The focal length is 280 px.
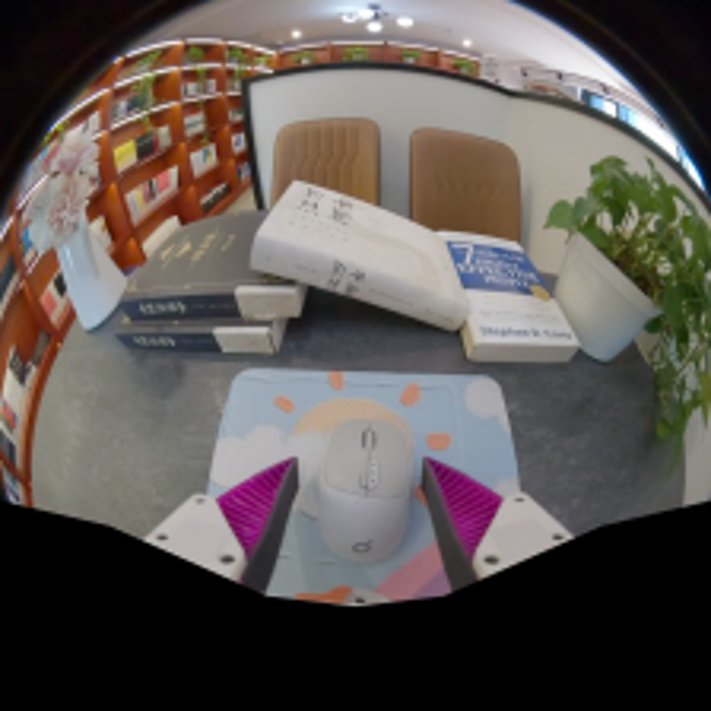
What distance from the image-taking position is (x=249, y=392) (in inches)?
9.40

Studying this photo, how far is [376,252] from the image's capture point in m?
0.24

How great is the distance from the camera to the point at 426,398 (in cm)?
23.4

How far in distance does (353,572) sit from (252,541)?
0.390 feet

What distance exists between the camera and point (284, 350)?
0.881 ft

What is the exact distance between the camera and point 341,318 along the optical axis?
0.962 ft

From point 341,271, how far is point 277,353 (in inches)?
4.04

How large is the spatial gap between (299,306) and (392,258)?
0.10 m

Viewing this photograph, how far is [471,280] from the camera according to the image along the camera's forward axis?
11.40 inches

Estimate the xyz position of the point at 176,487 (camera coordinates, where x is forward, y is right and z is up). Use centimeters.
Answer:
(18.1, -15.6, -11.5)

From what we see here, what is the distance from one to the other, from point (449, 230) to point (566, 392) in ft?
2.39

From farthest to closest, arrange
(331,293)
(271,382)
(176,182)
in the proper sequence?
(176,182) > (331,293) > (271,382)

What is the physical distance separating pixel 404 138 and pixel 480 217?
19.20 inches

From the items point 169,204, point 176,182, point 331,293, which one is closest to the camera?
point 331,293

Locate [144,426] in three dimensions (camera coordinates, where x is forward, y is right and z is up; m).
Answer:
(0.212, -0.216, -0.074)

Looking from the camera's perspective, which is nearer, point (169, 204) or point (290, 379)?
point (290, 379)

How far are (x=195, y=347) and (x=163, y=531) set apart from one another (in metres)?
0.24

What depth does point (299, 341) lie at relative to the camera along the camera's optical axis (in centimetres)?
27.5

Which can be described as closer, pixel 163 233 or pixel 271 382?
pixel 271 382

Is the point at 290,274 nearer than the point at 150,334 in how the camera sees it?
Yes

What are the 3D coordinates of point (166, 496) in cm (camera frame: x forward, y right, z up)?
(17.4, -16.6, -12.4)

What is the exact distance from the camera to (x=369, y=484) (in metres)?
0.15

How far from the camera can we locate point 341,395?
0.779 feet
